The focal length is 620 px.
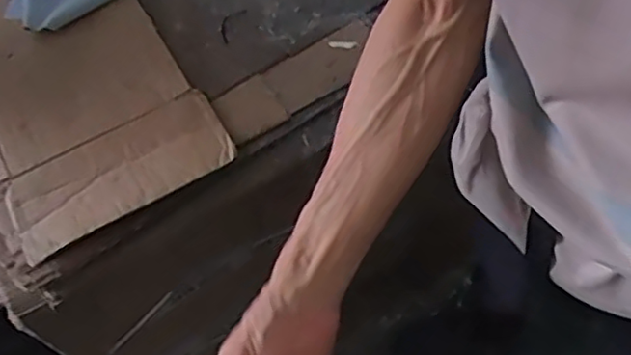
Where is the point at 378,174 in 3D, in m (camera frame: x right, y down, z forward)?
(0.047, -0.003, 0.458)

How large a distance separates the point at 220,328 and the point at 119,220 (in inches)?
12.44

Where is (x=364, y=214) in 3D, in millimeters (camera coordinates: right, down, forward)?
(37, 28, 463)

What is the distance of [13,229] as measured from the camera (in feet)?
2.424

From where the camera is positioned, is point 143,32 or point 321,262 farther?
point 143,32

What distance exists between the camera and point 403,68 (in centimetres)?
44.6

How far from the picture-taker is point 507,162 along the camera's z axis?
417 mm

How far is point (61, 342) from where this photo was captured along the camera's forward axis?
2.597ft

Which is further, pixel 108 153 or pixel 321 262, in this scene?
pixel 108 153

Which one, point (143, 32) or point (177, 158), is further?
point (143, 32)

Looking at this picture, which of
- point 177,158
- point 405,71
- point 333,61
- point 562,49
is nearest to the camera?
point 562,49

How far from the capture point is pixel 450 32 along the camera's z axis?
0.437m

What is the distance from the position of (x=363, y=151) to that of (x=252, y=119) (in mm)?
348

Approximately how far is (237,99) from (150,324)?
0.322 meters

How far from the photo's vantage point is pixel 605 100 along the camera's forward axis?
34.6cm

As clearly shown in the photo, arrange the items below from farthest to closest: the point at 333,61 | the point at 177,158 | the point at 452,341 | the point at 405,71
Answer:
the point at 452,341
the point at 333,61
the point at 177,158
the point at 405,71

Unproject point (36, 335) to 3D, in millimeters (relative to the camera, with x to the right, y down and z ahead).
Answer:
(-329, 187, 775)

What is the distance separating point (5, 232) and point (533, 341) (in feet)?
3.366

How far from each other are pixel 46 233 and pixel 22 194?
6.5 centimetres

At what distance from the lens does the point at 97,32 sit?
860 millimetres

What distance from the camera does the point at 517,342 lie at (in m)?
1.307

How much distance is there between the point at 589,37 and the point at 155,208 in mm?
540

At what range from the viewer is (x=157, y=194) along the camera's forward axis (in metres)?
0.732
